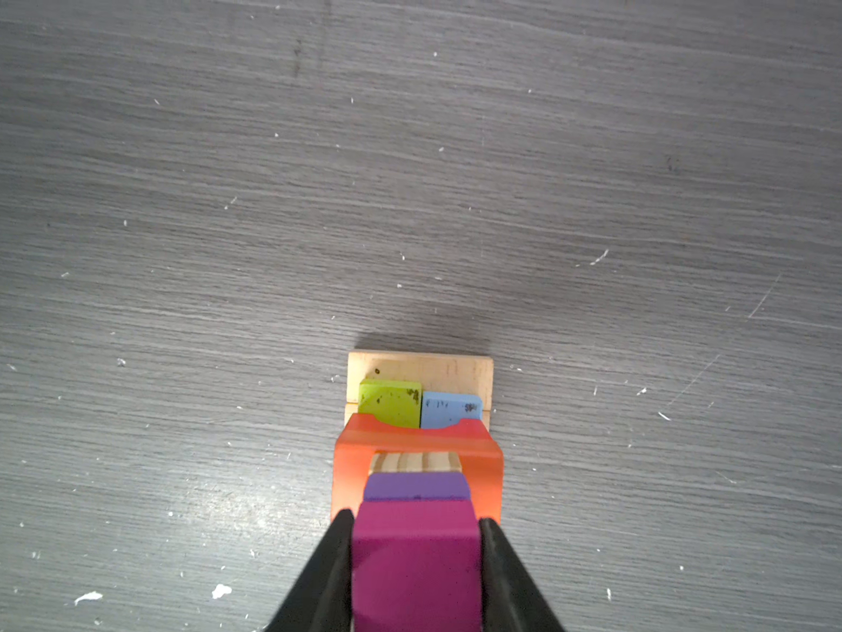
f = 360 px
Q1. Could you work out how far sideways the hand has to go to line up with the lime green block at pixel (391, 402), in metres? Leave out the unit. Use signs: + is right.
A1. -0.012

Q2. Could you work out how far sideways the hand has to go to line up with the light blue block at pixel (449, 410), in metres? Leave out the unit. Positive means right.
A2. +0.014

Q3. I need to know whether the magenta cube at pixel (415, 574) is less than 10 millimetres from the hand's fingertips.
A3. no

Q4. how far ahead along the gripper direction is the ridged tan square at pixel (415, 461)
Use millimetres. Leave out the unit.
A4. 21

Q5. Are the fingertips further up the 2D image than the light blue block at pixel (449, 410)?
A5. no

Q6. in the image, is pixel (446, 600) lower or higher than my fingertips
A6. lower

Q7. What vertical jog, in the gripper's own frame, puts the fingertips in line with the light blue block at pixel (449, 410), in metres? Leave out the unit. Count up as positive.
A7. -0.021

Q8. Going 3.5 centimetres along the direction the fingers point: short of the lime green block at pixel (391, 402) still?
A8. yes

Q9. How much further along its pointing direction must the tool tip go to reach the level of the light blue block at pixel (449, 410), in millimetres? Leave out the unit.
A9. 72

